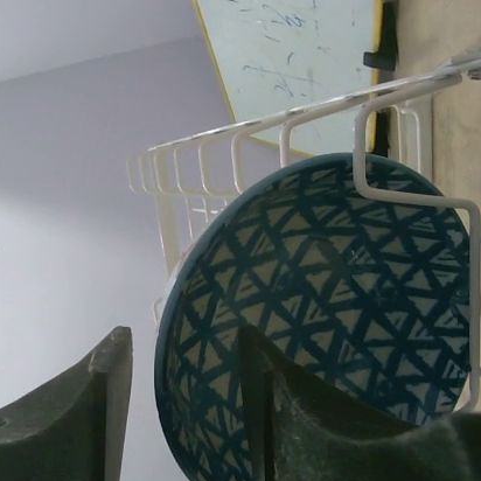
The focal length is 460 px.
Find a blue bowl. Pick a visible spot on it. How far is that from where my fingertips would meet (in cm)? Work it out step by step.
Where the fingertips would meet: pixel (186, 335), depth ≈ 15.0 cm
Blue bowl: pixel (351, 280), depth ≈ 17.5 cm
Ahead = object depth − fingertip depth = 17.5 − 15.0 = 2.5 cm
Right of the fingertips ≈ 6.3 cm
Down from the fingertips ≈ -1.8 cm
Total distance = √(ahead² + right² + down²) = √(2.5² + 6.3² + (-1.8)²) = 7.0 cm
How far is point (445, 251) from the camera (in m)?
0.153
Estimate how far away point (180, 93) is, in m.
0.704
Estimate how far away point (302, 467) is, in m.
0.068
